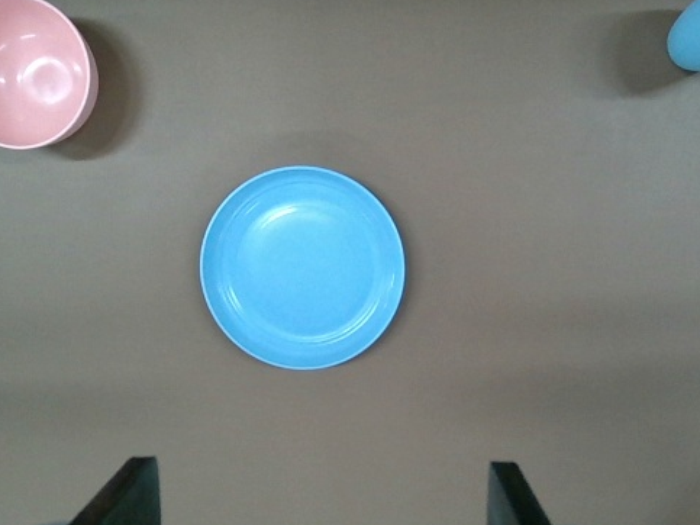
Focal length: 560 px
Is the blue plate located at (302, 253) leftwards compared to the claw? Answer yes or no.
yes
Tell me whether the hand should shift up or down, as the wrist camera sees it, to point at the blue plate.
up
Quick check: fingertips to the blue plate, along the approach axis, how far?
~40.1 cm
